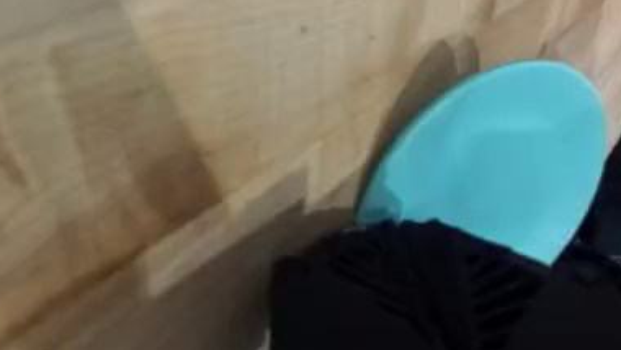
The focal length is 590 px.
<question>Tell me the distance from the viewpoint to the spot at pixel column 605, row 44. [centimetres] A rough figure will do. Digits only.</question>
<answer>51</answer>
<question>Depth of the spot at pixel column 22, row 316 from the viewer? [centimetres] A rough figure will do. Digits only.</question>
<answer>10</answer>
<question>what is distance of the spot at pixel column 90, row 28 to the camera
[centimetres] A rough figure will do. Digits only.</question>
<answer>9</answer>
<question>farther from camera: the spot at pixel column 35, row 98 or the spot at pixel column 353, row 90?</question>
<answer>spot at pixel column 353, row 90</answer>
